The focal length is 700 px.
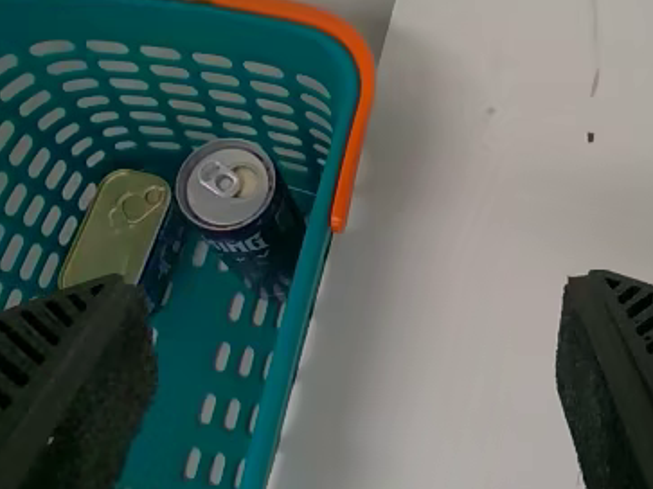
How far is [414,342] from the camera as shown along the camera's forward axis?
0.36 meters

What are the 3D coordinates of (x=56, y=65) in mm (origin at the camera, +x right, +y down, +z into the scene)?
(-171, -115, 465)

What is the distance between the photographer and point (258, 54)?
1.357ft

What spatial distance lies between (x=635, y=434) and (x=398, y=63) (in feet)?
1.17

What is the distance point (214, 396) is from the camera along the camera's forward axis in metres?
0.51

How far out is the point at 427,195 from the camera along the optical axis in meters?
0.38

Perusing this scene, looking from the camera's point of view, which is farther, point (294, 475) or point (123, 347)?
point (294, 475)

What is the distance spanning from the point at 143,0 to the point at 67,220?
0.19 meters

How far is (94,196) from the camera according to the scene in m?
0.55

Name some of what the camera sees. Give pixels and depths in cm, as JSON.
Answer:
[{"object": "gold-lidded tin", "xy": [117, 227], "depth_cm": 50.0}, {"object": "dark can", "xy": [241, 209], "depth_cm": 38.1}]

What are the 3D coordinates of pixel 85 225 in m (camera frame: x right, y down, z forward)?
(-0.165, -0.013, 0.504)

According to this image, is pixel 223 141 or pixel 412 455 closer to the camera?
pixel 412 455

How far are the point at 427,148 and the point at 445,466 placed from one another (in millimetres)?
171

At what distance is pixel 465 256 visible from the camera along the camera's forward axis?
0.37m

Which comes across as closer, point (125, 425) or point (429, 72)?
point (125, 425)

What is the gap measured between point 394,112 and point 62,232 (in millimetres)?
270

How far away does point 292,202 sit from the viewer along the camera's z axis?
419 mm

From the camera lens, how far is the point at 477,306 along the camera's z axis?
0.36m
